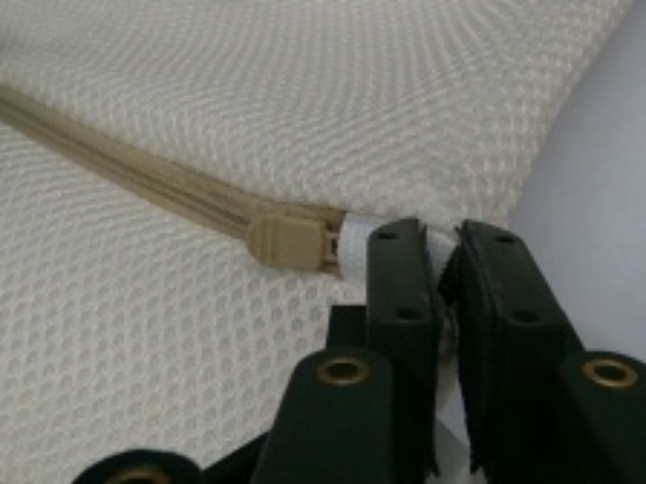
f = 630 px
[INFO] the tan slider at [289, 243] depth (m): 0.118
[INFO] farther of the spot at [338, 185] and the spot at [15, 113]: spot at [15, 113]
[INFO] camera depth of the spot at [546, 401] (m): 0.072
